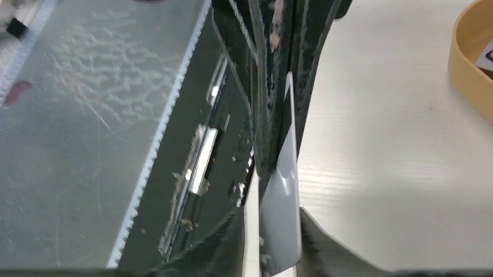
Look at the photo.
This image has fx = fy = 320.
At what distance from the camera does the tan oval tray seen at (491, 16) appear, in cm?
23.8 cm
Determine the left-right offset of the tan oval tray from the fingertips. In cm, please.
16.9 cm to the right
